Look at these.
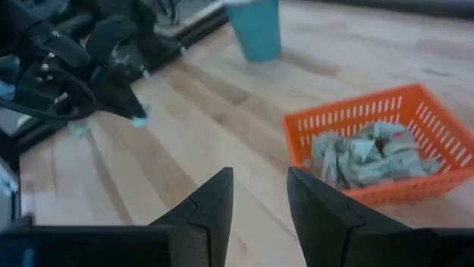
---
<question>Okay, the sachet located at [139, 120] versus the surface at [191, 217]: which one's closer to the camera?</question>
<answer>The surface at [191, 217].</answer>
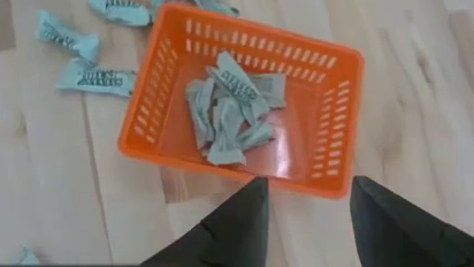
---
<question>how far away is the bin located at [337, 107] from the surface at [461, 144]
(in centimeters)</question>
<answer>Approximately 13.7 cm.</answer>
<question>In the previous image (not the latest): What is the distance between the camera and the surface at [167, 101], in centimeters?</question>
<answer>Approximately 48.4 cm.</answer>
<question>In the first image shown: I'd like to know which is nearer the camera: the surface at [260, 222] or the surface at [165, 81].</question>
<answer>The surface at [260, 222].</answer>
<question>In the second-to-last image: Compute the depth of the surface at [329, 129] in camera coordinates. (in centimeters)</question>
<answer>Approximately 30.0 cm.</answer>
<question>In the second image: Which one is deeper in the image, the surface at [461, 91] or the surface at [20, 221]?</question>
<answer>The surface at [461, 91].</answer>
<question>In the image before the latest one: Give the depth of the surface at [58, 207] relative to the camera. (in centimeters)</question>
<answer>Approximately 37.2 cm.</answer>
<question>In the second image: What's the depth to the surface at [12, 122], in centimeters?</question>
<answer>Approximately 29.5 cm.</answer>
